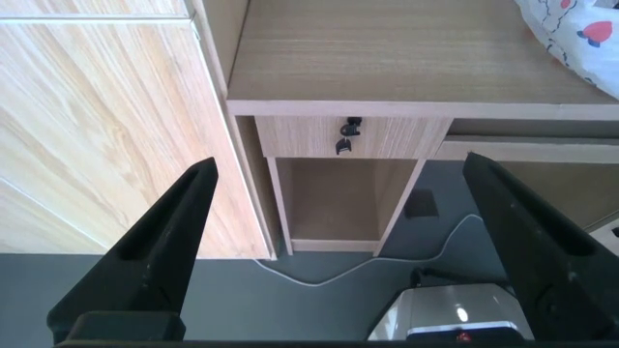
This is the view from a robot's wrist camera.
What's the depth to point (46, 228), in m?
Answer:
0.860 metres.
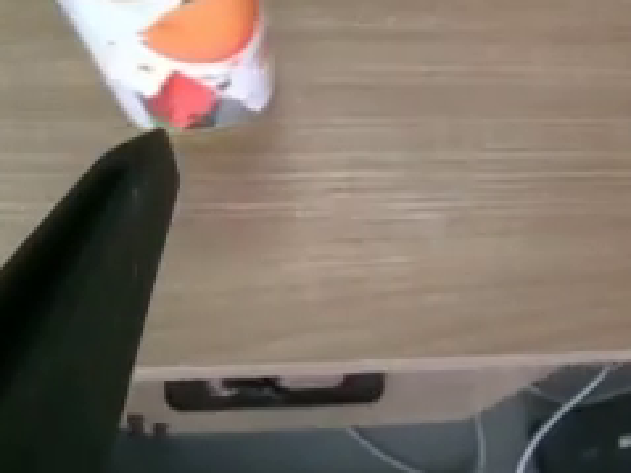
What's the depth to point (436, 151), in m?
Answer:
0.372 metres.
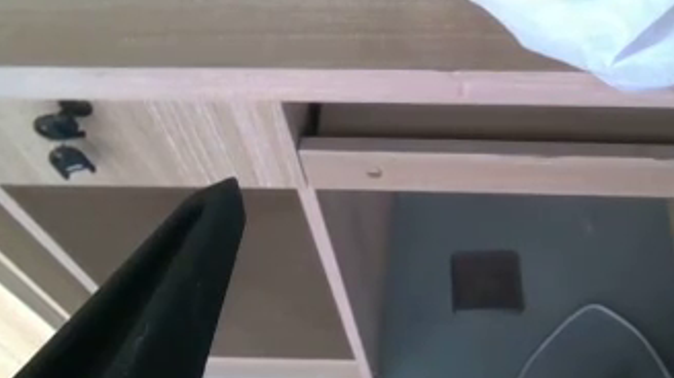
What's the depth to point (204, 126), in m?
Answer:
0.515 metres.
